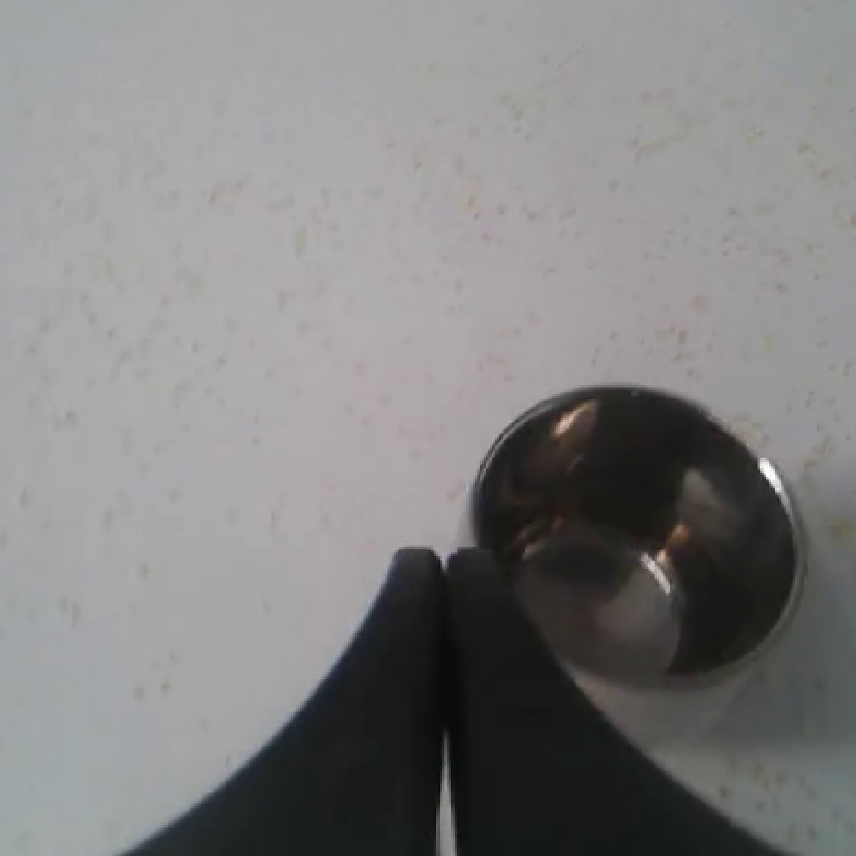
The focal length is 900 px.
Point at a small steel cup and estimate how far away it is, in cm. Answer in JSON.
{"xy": [647, 543], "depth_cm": 23.8}
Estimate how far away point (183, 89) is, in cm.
37.3
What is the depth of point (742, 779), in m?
0.233
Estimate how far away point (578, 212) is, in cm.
33.2
